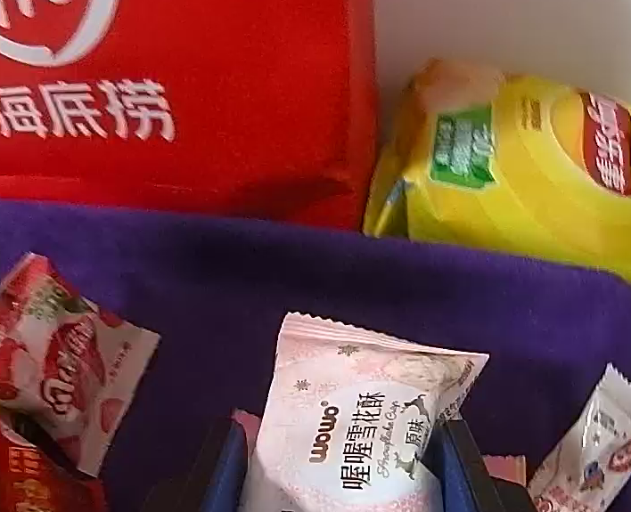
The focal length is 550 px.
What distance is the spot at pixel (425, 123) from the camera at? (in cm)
23.6

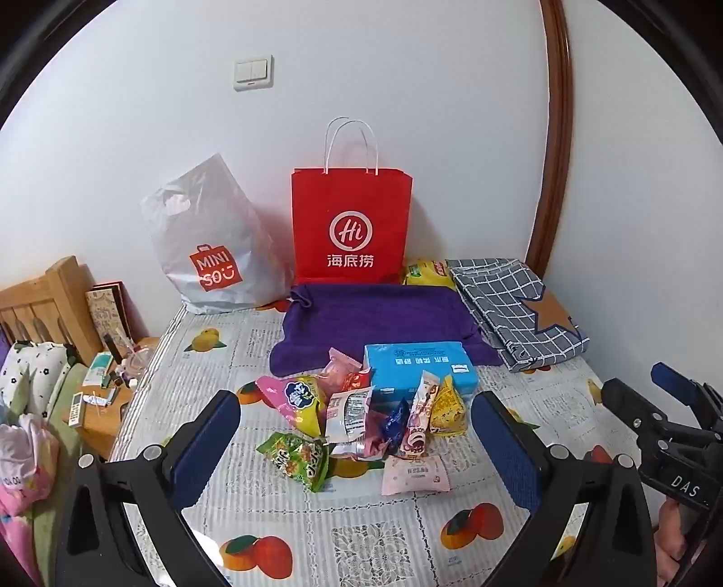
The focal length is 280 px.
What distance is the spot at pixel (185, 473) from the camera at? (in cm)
6.1

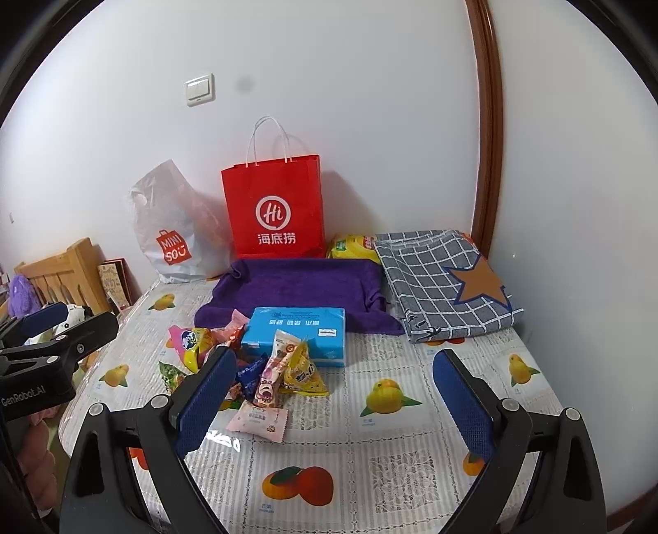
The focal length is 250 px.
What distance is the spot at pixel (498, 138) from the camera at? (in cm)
50.3

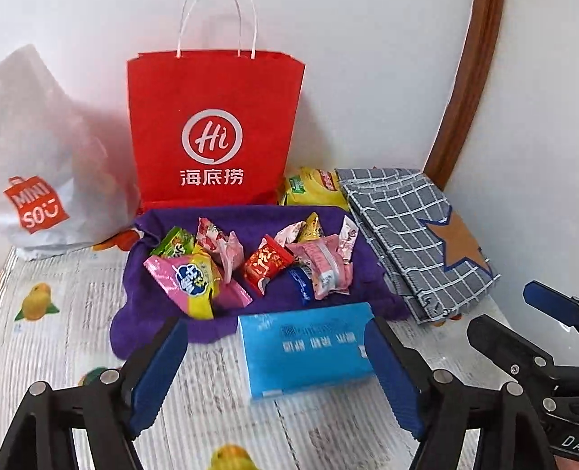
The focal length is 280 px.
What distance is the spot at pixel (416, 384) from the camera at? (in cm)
6.8

